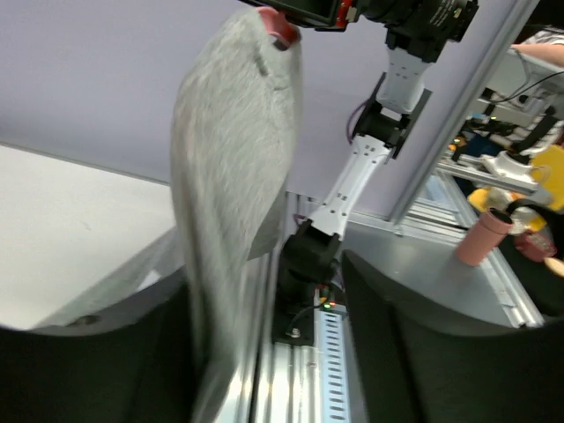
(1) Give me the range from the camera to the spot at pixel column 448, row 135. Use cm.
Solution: 71.4
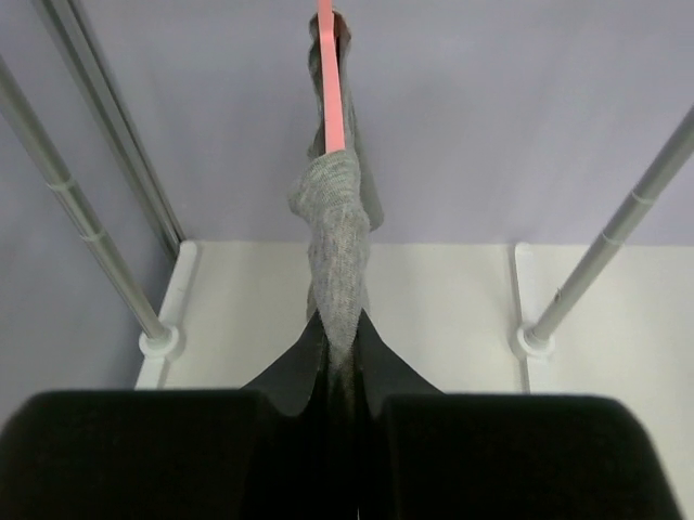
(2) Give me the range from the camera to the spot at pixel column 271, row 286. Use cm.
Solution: 68.8
